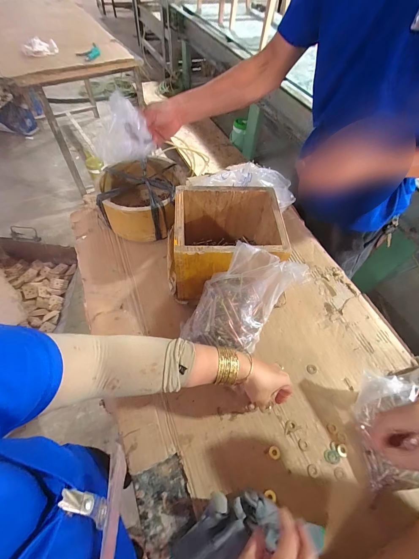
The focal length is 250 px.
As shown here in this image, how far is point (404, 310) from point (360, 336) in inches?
84.83

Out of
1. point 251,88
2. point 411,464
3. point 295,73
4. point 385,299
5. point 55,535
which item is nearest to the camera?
point 55,535

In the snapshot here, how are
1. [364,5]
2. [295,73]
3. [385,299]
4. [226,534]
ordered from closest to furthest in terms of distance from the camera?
[226,534] < [364,5] < [385,299] < [295,73]

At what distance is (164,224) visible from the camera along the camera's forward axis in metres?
0.64

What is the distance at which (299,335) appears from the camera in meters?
0.56

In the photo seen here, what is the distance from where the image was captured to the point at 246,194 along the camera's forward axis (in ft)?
1.79

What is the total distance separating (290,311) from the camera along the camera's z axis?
0.59 metres

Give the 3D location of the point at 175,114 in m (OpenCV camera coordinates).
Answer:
(-0.082, -0.403, 0.623)

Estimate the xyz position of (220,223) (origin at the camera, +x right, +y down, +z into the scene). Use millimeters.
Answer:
(26, -135, 613)

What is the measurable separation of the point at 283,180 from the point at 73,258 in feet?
4.06

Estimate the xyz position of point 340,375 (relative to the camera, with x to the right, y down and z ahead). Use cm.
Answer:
(26.5, 19.3, 51.3)

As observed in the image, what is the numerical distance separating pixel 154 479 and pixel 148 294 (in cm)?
34.0

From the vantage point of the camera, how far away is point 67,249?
1397 mm

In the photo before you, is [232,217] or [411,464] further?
[232,217]

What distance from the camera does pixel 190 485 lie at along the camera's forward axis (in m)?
0.40

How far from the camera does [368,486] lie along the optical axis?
410mm

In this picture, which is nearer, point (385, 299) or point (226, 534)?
point (226, 534)

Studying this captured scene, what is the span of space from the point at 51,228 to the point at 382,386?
206.8 centimetres

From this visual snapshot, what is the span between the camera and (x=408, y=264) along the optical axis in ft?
4.92

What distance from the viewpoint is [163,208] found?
59.7 centimetres

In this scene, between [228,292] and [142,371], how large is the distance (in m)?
0.21

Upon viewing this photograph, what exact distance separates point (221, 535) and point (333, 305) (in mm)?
476

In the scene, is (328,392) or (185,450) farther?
(328,392)
